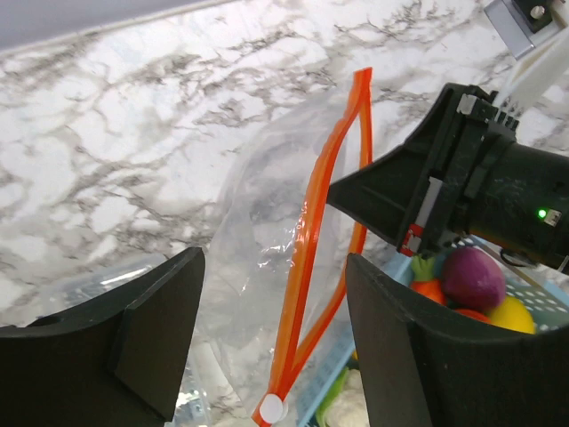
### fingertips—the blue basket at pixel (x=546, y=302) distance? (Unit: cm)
40.9 cm

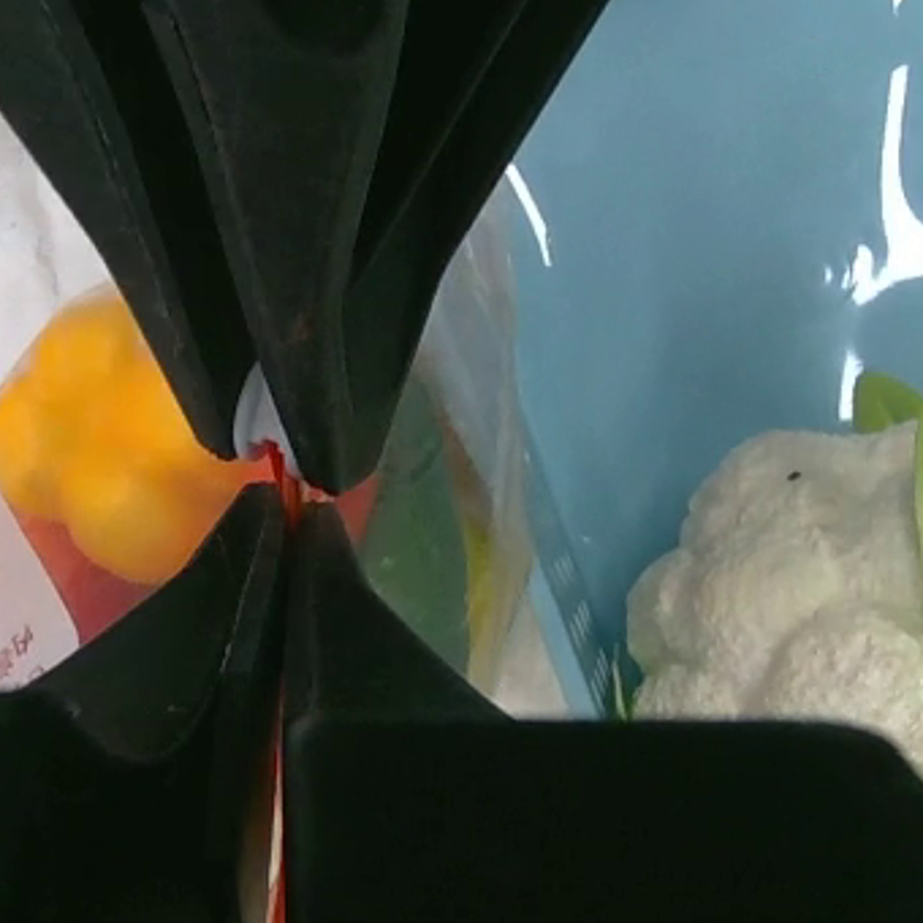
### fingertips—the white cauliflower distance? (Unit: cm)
12.9 cm

